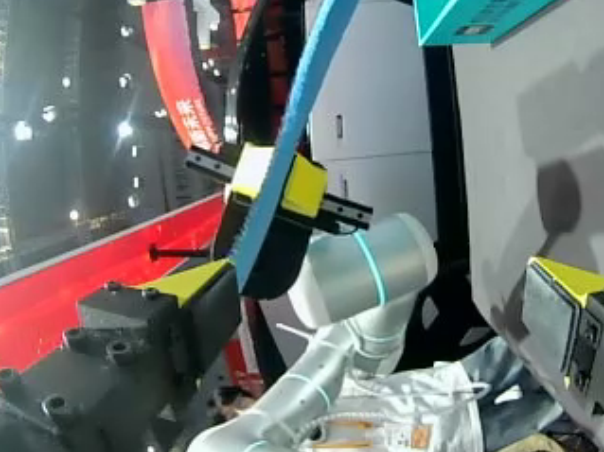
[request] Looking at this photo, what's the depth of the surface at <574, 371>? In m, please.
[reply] About 0.076 m
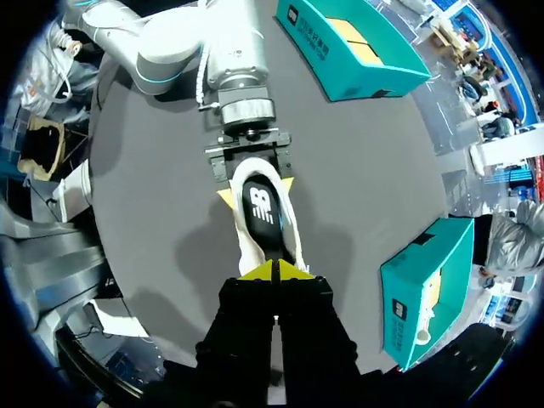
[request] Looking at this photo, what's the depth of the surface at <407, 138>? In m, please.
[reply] About 0.386 m
